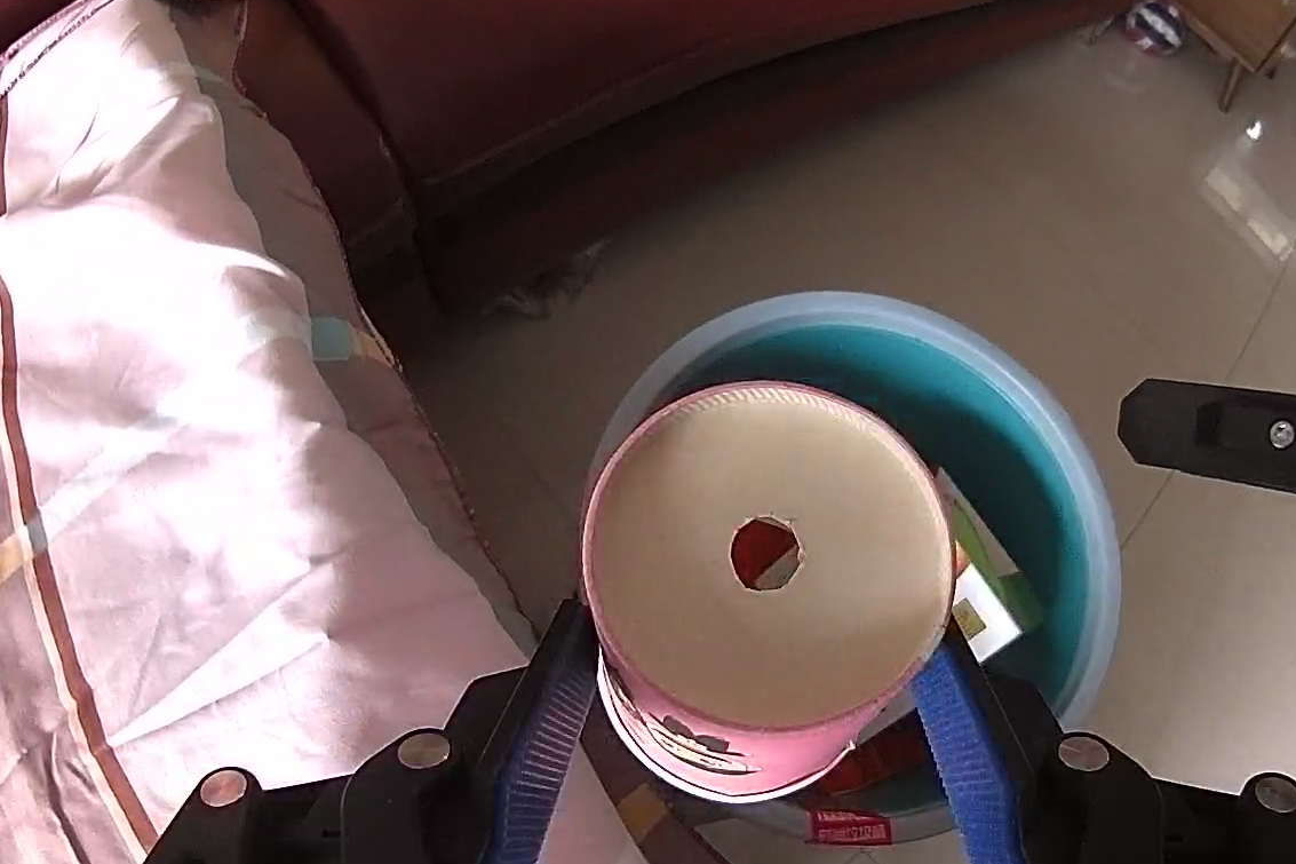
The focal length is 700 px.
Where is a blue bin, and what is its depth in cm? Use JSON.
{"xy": [1096, 525], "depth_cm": 29.0}
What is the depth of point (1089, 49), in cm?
127.2
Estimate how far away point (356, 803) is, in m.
0.063
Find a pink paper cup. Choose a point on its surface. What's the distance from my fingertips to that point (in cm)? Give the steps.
Where the fingertips would meet: at (745, 628), depth ≈ 13.1 cm
Pink paper cup: at (764, 583), depth ≈ 10.0 cm
Ahead = object depth − fingertip depth = 10.0 − 13.1 = -3.1 cm
Right of the fingertips ≈ 0.3 cm
Down from the fingertips ≈ -1.5 cm
Total distance = √(ahead² + right² + down²) = √((-3.1)² + 0.3² + (-1.5)²) = 3.5 cm
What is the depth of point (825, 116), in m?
0.745
